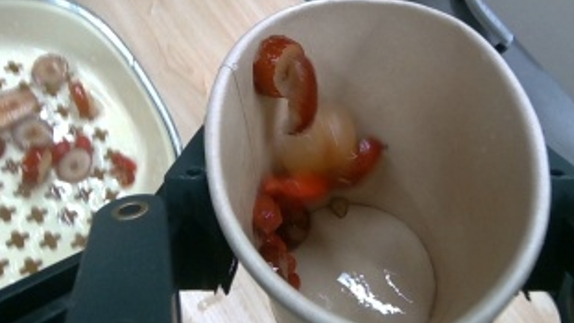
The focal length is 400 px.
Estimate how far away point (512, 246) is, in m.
0.070
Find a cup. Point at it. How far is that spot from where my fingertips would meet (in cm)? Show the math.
Where the fingertips would meet: at (353, 132), depth: about 11.2 cm
Cup: at (447, 117), depth: about 10.6 cm
Forward = object depth - fingertip depth = 10.6 - 11.2 = -0.6 cm
Right of the fingertips: about 2.4 cm
Down from the fingertips: about -0.4 cm
Straight-line distance = sqrt(forward^2 + right^2 + down^2) = sqrt((-0.6)^2 + 2.4^2 + (-0.4)^2) = 2.5 cm
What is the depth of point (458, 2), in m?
1.930
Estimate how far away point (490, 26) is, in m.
1.824
